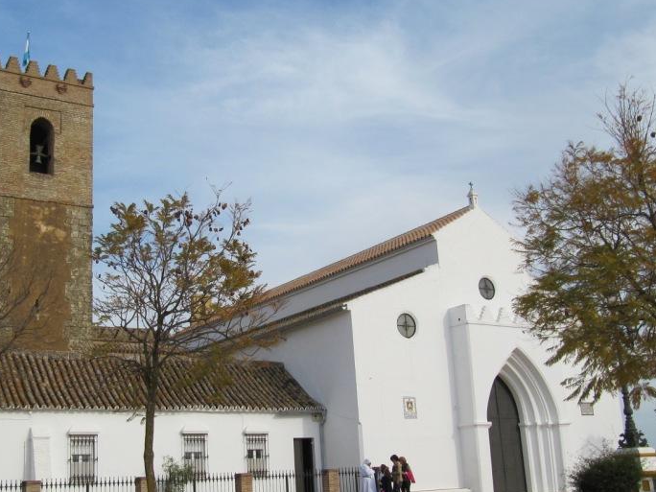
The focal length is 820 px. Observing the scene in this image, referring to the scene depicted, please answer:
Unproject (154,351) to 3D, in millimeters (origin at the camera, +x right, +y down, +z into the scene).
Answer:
(-2584, 1575, 12019)

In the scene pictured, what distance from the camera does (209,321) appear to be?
43.1 feet

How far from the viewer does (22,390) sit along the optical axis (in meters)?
22.7

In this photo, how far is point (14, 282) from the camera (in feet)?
95.9

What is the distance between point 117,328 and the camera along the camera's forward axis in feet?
41.8

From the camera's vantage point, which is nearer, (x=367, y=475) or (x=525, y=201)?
(x=525, y=201)

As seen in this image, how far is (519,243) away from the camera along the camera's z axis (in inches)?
526

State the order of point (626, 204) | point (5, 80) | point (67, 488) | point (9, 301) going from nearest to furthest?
1. point (626, 204)
2. point (9, 301)
3. point (67, 488)
4. point (5, 80)

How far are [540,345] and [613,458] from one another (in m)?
11.0

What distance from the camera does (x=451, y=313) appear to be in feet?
98.8

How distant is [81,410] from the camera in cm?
2301

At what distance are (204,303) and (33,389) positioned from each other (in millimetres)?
12830

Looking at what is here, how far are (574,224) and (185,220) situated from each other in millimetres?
5839

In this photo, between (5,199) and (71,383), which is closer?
(71,383)

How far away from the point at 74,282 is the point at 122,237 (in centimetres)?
2221

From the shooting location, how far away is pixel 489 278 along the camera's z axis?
104ft

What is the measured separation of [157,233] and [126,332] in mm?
1787

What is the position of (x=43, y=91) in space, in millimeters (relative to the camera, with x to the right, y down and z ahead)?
(-12266, -6671, 34784)

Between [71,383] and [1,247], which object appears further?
[1,247]

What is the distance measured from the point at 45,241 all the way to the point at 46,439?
1227 centimetres

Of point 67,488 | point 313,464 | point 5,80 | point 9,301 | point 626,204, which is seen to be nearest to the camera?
point 626,204

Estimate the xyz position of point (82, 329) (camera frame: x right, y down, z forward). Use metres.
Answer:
(-10.00, 3.39, 32.54)

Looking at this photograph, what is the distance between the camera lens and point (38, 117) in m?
34.3
